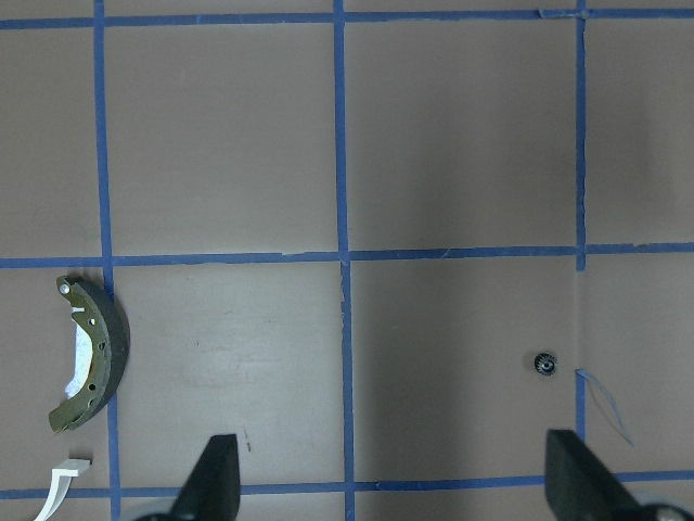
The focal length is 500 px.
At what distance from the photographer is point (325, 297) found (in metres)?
0.513

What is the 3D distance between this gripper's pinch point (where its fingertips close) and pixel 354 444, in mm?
382

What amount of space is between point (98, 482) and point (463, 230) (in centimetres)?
45.6

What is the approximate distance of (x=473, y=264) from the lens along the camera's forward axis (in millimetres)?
514

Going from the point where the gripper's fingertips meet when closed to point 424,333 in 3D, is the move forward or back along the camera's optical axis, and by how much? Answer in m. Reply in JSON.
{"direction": "forward", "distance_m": 0.356}

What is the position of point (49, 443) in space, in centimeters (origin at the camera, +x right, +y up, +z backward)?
(-30.8, -18.5, -51.4)

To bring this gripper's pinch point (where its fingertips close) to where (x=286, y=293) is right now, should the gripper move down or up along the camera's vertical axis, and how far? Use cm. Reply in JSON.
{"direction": "up", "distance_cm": 2.6}

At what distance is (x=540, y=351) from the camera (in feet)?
1.703

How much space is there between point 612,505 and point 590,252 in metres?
0.453

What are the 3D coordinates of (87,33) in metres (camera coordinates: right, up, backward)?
(-0.261, 0.228, -0.498)

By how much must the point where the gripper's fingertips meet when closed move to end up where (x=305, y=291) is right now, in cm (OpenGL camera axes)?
(-5.8, 2.8, -35.2)

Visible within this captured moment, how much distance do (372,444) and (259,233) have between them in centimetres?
24.6

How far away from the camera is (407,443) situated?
52.0cm

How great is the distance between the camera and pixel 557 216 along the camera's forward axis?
0.514m

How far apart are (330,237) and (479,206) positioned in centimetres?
15.5

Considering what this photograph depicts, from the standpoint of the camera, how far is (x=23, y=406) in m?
0.512

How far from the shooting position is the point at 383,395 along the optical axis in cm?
51.8

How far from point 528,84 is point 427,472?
411 millimetres

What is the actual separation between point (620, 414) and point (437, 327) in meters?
0.213

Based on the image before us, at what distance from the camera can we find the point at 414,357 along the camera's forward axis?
517 millimetres

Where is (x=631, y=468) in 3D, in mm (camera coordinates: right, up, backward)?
(295, -216, -526)

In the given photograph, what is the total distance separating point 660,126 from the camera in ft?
1.678
